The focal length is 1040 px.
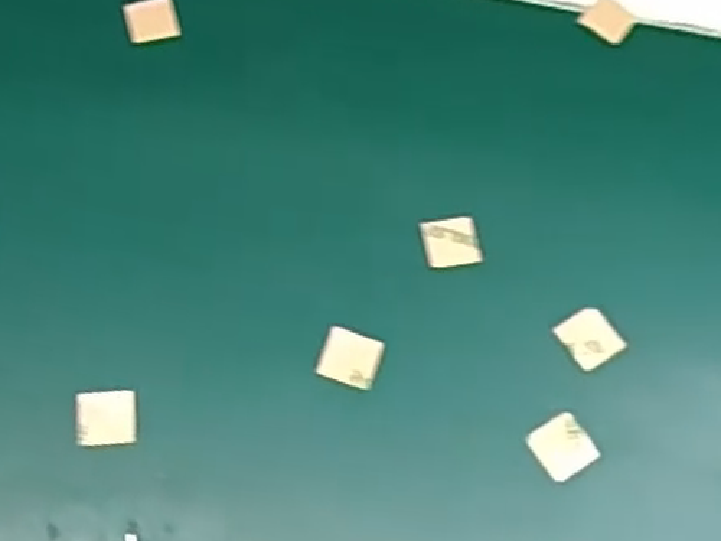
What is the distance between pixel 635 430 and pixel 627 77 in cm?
12.2

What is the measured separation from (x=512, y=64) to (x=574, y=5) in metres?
0.03

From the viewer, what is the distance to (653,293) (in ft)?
1.08

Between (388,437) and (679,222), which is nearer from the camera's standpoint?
(388,437)

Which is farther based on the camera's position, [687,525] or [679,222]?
[679,222]

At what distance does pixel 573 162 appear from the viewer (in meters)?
0.35

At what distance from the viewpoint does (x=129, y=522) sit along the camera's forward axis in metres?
0.28

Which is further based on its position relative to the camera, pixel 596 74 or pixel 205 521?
pixel 596 74

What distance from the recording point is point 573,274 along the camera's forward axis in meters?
0.33

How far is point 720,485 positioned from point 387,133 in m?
0.15

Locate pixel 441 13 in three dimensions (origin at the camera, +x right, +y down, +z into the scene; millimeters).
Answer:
(28, -89, 363)

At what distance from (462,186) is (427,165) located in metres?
0.01

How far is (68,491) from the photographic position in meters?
0.28

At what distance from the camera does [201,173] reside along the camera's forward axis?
0.33m

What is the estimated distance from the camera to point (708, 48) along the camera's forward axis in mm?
365

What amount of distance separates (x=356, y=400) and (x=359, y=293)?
0.03 metres

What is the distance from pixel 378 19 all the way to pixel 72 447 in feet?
0.58

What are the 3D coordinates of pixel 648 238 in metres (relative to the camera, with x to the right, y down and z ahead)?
(0.090, -0.010, 0.336)

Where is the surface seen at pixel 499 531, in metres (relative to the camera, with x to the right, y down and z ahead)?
(0.038, 0.073, 0.296)

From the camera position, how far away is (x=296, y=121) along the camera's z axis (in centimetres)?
34.4

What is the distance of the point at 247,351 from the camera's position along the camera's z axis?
308mm
